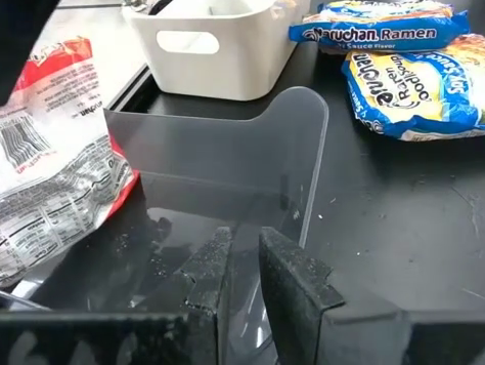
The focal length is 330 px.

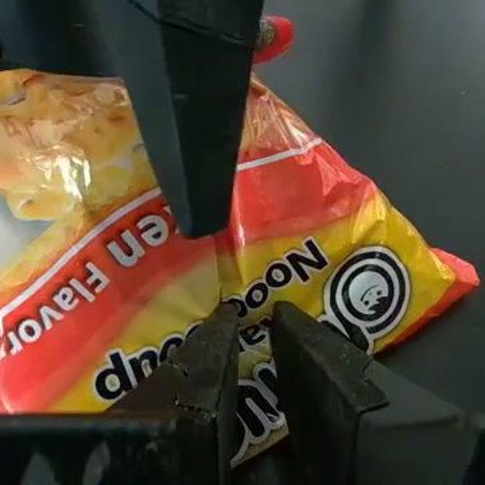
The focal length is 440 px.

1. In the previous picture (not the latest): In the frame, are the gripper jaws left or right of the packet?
left
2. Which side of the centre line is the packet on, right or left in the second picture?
left
